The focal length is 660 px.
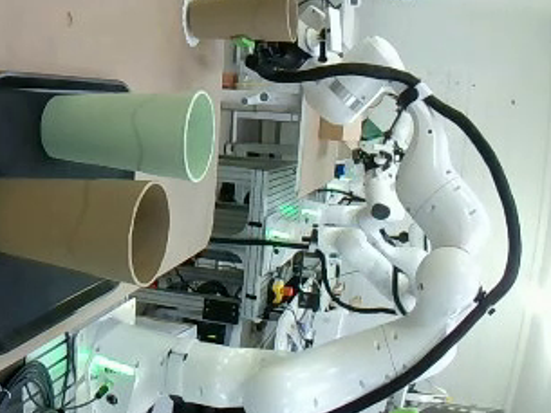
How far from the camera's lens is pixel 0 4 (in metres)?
0.53

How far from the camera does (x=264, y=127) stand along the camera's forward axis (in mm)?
3194

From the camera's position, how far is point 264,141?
321.3 centimetres

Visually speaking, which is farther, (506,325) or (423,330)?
(506,325)

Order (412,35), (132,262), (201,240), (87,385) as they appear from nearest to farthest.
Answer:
(132,262) < (87,385) < (201,240) < (412,35)

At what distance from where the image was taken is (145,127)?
22.89 inches

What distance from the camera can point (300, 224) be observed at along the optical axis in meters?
2.80

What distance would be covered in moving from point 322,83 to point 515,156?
418.9 cm

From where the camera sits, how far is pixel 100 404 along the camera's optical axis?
1.07 meters

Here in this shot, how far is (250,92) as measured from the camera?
9.509 feet

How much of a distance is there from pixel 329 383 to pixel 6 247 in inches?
24.97

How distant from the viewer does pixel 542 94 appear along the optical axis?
4.86 metres

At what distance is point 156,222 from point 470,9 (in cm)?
483.8

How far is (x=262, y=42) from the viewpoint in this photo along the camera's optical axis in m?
1.08

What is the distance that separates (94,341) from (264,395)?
12.03 inches

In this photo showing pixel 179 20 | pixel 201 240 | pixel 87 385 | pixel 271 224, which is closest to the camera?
pixel 179 20

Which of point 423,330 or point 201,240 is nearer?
point 423,330

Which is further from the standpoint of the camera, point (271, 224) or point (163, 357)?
point (271, 224)

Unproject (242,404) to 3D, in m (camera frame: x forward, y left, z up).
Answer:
(1.053, 0.048, -0.329)

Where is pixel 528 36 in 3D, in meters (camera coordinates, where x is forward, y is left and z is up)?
(4.792, -2.019, 1.326)

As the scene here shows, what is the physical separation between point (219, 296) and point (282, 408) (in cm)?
174.0

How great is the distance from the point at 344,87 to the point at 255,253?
4.647 ft

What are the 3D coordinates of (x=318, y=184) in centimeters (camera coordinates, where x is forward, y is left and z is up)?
(280.2, -18.8, 9.3)
